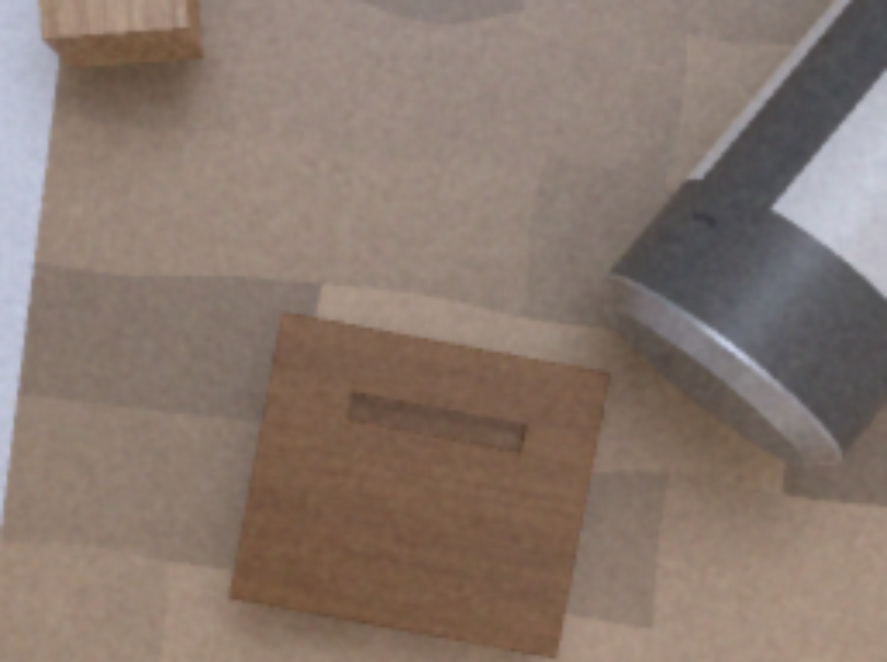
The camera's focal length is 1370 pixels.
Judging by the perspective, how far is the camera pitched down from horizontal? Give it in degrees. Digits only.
86
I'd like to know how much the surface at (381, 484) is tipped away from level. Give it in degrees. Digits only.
0
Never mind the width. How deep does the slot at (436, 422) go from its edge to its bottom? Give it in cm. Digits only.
0.3
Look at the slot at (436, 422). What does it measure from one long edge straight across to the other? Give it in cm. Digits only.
0.6
